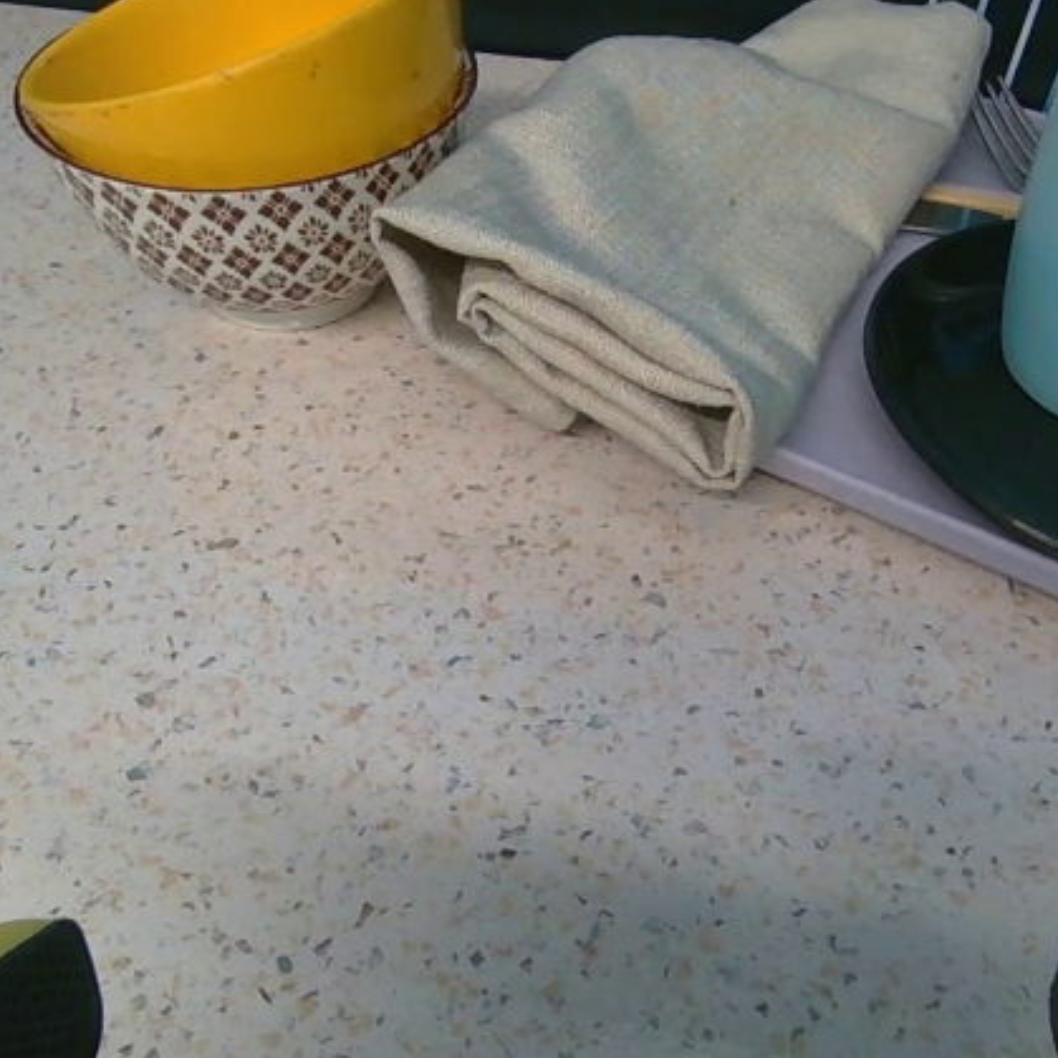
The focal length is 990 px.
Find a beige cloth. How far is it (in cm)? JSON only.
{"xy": [640, 253], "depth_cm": 24.7}
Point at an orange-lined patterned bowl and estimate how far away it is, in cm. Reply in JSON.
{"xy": [281, 253], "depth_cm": 23.9}
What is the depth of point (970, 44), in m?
0.332
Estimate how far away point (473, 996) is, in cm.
16.7
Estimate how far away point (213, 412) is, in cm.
26.1
